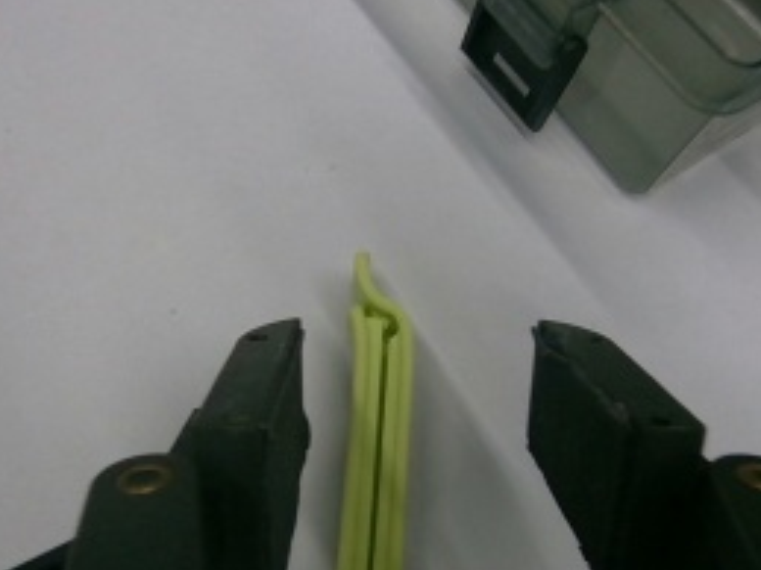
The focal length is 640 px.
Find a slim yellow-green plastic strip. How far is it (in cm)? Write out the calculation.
Position in the image: (377, 468)
Edges: (349, 447), (410, 450)
Span in pixels = √((410 − 349)² + (450 − 447)²) = 61 px
True span ≈ 1.1 cm
Distance = focal length × true span ÷ span in pixels = 640 × 1.1 ÷ 61 = 11.5 cm
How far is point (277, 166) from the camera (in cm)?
13.9
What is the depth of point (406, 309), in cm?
12.9
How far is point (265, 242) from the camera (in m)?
0.132
